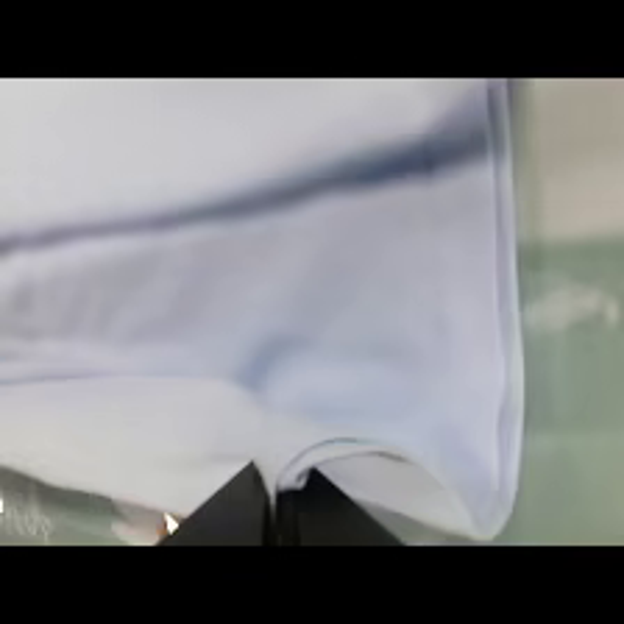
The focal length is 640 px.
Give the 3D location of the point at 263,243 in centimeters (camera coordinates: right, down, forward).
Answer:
(-0.3, -4.0, 24.7)

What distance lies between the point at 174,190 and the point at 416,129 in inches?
4.00

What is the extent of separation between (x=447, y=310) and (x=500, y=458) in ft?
0.185

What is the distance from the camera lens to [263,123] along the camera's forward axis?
0.762 ft

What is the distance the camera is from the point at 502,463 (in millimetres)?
227

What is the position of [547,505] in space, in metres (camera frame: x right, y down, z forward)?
(0.096, 0.055, 0.222)

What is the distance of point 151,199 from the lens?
26.6 centimetres

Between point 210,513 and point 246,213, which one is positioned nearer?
point 210,513

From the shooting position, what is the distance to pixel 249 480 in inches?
6.64

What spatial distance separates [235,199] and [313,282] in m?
0.044

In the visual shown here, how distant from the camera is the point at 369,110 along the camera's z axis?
0.211 m

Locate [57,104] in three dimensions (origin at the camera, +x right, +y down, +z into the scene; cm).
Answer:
(-9.4, -10.6, 28.0)

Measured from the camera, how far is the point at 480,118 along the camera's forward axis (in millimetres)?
195

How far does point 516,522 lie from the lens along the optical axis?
23.0 cm

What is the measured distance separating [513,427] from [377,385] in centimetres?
5.1

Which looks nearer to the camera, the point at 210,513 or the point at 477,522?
the point at 210,513

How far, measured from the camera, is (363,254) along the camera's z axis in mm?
230

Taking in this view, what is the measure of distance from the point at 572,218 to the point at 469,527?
12.1cm

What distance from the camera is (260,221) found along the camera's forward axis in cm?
24.4
